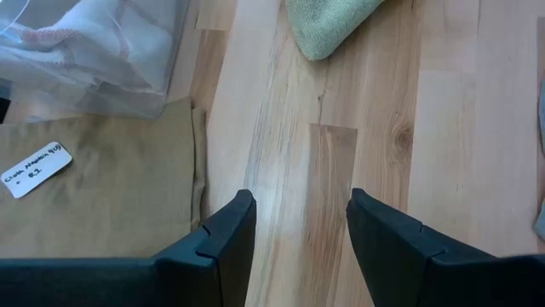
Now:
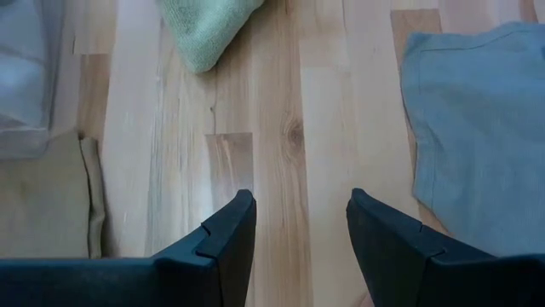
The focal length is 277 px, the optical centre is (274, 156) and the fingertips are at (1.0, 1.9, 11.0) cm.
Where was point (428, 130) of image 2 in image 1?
out of view
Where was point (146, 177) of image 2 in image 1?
[246, 155]
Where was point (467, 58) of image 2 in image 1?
out of view
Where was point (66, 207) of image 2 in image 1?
[174, 169]
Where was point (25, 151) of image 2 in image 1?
[146, 111]
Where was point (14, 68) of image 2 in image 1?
[152, 35]
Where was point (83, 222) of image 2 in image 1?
[187, 185]
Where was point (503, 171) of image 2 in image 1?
out of view
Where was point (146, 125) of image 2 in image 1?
[253, 105]
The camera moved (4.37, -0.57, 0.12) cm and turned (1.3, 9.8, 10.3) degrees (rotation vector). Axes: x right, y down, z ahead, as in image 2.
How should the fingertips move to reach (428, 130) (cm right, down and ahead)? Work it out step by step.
In image 1: out of view, so can't triangulate
Depth ≈ 22.3 cm
Right of the camera = (x - centre x) × depth / focal length = (428 - 274) × 22.3 / 277 = 12.4 cm
Down from the camera = (y - centre y) × depth / focal length = (130 - 156) × 22.3 / 277 = -2.1 cm
From the fingertips = (right, down, depth) - fingertips = (12.4, -2.1, 22.3) - (1.0, 1.9, 11.0) = (11.4, -4.0, 11.3) cm
Between the fingers? no
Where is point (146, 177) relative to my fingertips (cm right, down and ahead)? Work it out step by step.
In image 1: (246, 155)
Lens distortion: small
Corrected for the turn = (246, 155) rotated by (-1.3, -9.8, -10.3) degrees = (198, 171)
Parallax in x = 198 - 146 = 52 px
Pixels from centre = 198 - 274 = -76 px
Depth = (focal length × move right - pixels from centre × move ahead) / parallax = (277 × 4.37 - (-76) × 0.12) / 52 = (1210.49 - (-9.12)) / 52 = 1219.61 / 52 = 23.5 cm
Right of the camera = (x - centre x) × depth / focal length = (146 - 274) × 23.5 / 277 = -10.9 cm
Down from the camera = (y - centre y) × depth / focal length = (177 - 156) × 23.5 / 277 = 1.8 cm
From the fingertips = (right, down, depth) - fingertips = (-10.9, 1.8, 23.5) - (1.0, 1.9, 11.0) = (-11.9, -0.1, 12.5) cm
Between the fingers? no
